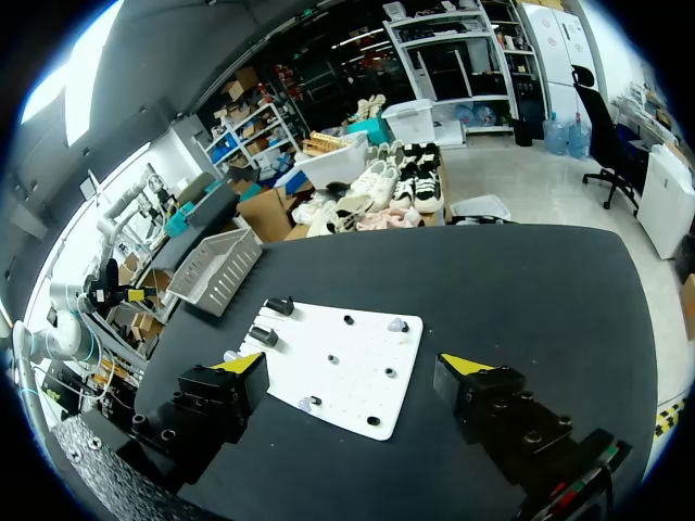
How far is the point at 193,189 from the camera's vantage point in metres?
2.815

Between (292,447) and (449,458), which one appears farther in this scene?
(292,447)

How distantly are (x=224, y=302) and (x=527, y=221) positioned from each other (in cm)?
170.4

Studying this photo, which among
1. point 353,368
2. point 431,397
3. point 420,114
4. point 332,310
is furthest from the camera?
point 420,114

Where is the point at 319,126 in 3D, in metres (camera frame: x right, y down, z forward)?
(-0.549, -2.472, 3.280)

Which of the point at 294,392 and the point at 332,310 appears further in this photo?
the point at 332,310

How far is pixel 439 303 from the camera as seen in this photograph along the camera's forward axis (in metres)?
0.290

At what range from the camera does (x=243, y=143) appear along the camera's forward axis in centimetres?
324.8

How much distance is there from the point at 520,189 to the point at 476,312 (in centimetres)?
182.2

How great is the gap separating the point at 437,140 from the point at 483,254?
117.4 centimetres

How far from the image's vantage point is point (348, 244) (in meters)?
0.455

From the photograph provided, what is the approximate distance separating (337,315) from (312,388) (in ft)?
0.372

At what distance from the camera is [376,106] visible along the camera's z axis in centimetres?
124.8

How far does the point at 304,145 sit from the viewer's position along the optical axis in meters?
1.275

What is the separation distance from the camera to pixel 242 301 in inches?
18.88

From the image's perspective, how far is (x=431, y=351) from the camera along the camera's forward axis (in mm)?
252

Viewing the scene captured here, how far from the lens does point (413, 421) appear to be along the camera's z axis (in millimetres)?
204

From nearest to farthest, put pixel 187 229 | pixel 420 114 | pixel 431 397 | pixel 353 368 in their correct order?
pixel 431 397
pixel 353 368
pixel 420 114
pixel 187 229

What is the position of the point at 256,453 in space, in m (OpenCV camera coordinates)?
(-0.137, 0.259, 0.231)

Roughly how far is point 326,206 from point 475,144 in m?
2.298

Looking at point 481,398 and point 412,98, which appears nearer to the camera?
point 481,398

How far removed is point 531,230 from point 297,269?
1.490ft

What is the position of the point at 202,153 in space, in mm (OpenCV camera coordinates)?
(-3268, -2602, 3719)
